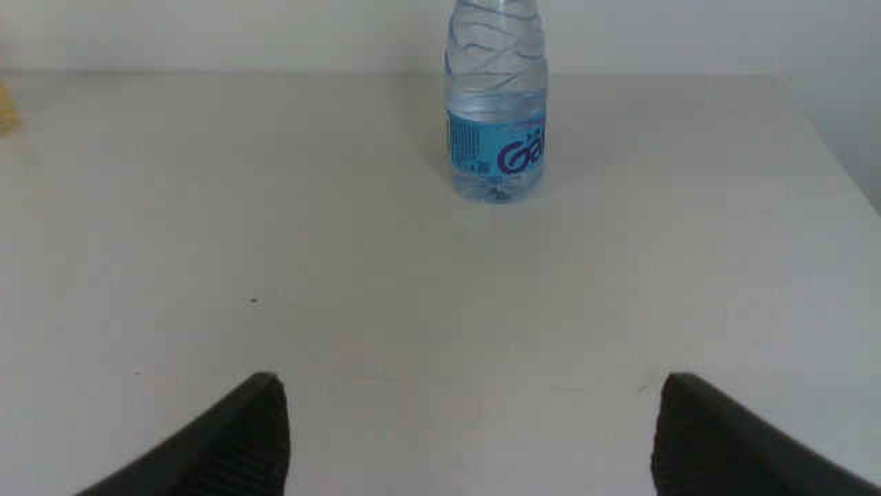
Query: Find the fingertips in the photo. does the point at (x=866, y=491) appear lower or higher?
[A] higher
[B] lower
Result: [B] lower
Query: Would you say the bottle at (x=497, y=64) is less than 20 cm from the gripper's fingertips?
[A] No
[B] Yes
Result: [A] No
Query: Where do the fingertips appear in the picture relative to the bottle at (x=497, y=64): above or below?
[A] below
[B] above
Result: [A] below
